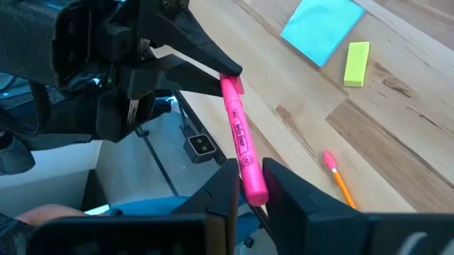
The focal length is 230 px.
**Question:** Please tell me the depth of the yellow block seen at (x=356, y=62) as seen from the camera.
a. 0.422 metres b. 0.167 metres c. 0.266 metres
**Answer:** c

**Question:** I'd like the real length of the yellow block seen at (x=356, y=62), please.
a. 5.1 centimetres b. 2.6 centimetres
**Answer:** a

